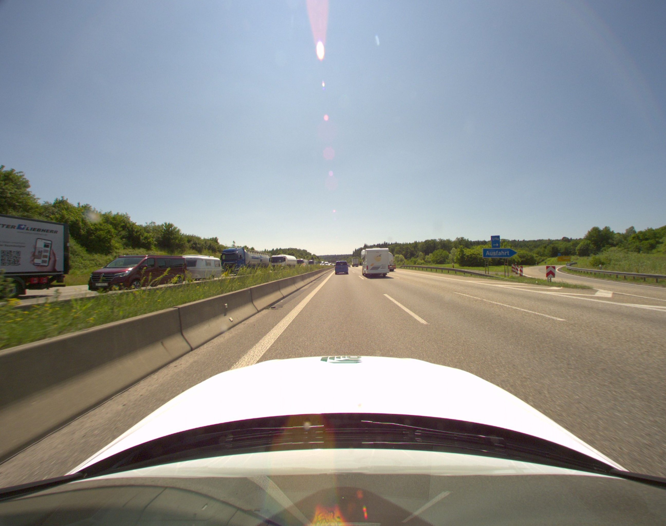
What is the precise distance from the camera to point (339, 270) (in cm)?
3350

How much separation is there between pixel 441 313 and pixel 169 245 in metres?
50.2

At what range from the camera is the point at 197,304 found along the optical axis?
497cm

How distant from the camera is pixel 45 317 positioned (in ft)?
9.21

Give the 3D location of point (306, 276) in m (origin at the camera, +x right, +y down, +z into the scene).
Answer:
(-2.52, 1.21, 20.18)

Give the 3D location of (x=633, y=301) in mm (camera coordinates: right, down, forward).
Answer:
(10241, 1384, 8630)

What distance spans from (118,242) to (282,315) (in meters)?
39.5

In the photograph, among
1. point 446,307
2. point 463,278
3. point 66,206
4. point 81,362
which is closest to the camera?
point 81,362

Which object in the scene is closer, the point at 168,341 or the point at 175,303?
the point at 168,341

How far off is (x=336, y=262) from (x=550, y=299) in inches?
1008

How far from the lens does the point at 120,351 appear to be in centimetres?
323

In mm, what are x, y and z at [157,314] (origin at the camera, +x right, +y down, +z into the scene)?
(-2855, 822, 3945)

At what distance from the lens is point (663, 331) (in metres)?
5.08

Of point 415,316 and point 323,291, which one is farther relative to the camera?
point 323,291

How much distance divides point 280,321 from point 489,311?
20.1 feet

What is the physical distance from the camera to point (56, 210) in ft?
93.9

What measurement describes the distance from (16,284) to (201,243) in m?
58.1

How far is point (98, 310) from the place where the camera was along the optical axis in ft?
12.4

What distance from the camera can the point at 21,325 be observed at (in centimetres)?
263

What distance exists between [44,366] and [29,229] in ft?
47.4

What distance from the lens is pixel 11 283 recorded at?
10.1ft

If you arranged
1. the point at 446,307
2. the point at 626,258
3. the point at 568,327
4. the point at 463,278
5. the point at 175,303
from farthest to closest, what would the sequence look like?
the point at 626,258, the point at 463,278, the point at 446,307, the point at 568,327, the point at 175,303
